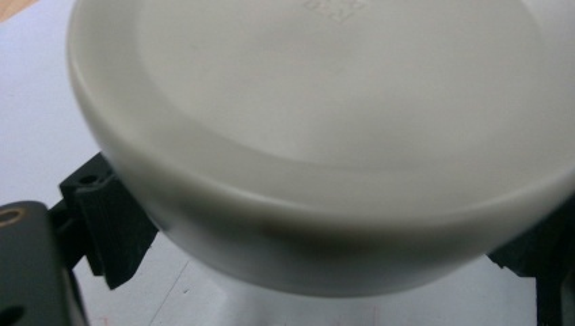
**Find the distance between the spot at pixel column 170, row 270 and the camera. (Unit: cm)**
17.8

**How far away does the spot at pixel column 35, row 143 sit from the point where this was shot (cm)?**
22.2

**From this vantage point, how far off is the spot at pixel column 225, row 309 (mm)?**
168

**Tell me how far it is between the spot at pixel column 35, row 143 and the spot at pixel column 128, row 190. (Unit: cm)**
21.0

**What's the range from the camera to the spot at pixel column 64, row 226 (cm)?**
7.0

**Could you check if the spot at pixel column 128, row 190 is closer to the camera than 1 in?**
no

